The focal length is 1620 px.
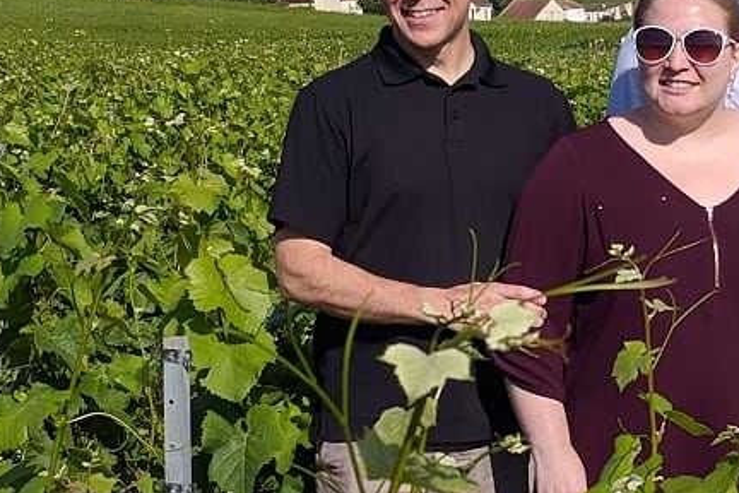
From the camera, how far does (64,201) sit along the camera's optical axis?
6024 millimetres

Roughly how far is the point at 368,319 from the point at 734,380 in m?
0.68

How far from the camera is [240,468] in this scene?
11.2 feet

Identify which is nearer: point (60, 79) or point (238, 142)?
point (238, 142)

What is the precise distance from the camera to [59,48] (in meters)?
30.2

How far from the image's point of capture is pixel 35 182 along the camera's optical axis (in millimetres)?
6834

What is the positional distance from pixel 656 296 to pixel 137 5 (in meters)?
55.4

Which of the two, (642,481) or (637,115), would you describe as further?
(637,115)

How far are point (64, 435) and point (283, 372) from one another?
0.76 meters

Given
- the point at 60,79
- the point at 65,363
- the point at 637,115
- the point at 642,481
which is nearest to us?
the point at 642,481

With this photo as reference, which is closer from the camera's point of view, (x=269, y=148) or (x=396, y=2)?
(x=396, y=2)

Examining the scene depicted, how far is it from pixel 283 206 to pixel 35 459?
79 centimetres

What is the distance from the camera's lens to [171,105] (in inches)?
426

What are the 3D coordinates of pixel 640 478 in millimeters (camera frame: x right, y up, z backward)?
(418, -358, -2476)

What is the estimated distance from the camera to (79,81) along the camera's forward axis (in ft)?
39.4

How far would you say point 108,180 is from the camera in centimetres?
815

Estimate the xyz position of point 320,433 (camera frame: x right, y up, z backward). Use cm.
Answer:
(-10, -38, -330)

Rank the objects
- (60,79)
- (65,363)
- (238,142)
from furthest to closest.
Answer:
1. (60,79)
2. (238,142)
3. (65,363)

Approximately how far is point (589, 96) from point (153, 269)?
361 inches

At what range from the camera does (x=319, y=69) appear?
768 inches

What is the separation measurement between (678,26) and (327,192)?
0.72 meters

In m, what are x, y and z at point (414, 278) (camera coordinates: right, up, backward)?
(0.09, -0.06, -3.02)

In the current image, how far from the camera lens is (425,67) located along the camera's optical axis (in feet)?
10.1
